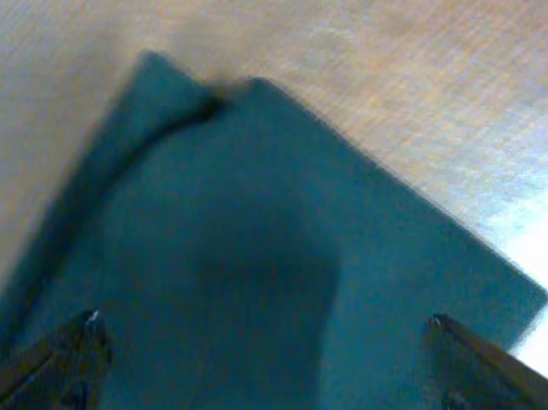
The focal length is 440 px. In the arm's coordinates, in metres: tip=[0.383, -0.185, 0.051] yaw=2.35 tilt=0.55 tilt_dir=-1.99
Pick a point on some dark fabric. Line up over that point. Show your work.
Dark fabric: pixel (268, 265)
Where the gripper would land: (300, 289)
Offset right in the image ≈ -0.012 m
Offset up in the image ≈ 0.008 m
Image right, in the arm's axes = (cos(yaw), sin(yaw)) = (cos(2.35), sin(2.35)) = (-0.703, 0.711)
Image up, in the arm's axes = (-sin(yaw), cos(yaw)) = (-0.711, -0.703)
Move = offset right × image right + offset up × image up = -0.012 × (-0.703, 0.711) + 0.008 × (-0.711, -0.703) = (0.003, -0.014) m
New position = tip + move = (0.383, -0.185) + (0.003, -0.014) = (0.386, -0.199) m
Distance to move = √(0.003² + (-0.014)²) = 0.014 m
Lined up to begin with (within 0.02 m)? 0.014 < 0.02, so yes
